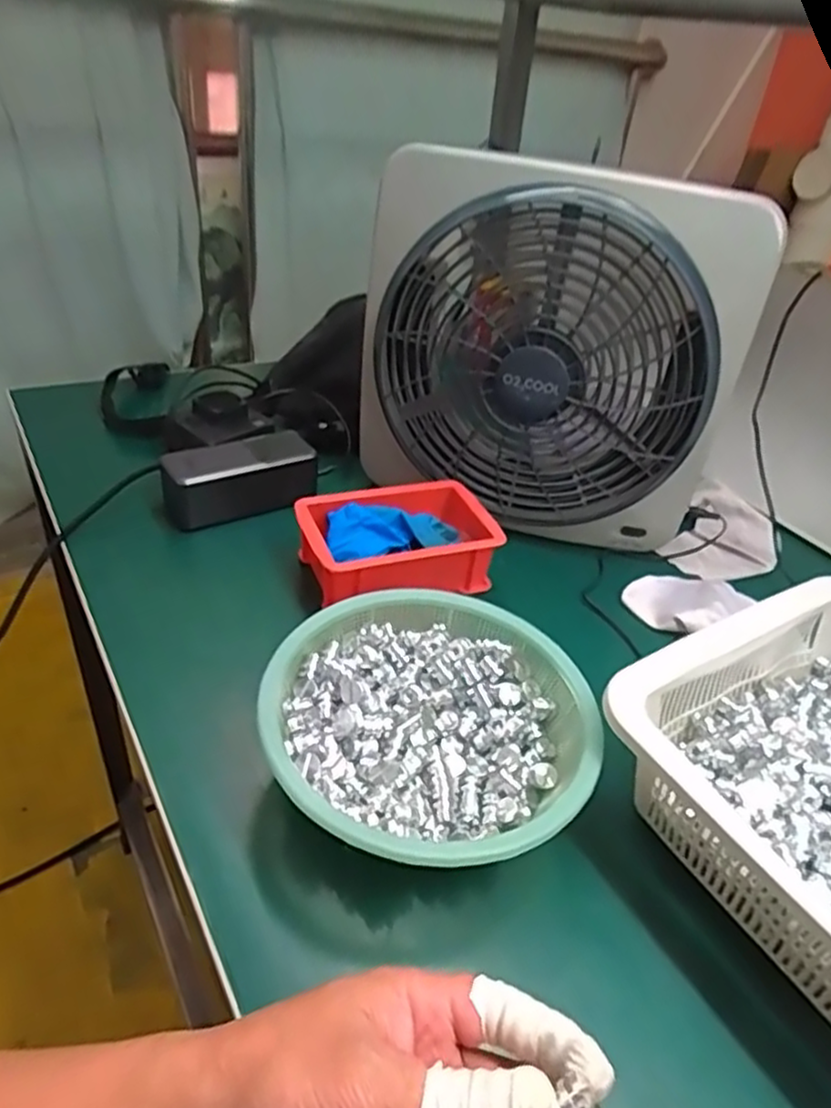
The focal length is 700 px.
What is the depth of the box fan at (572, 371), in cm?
57.3
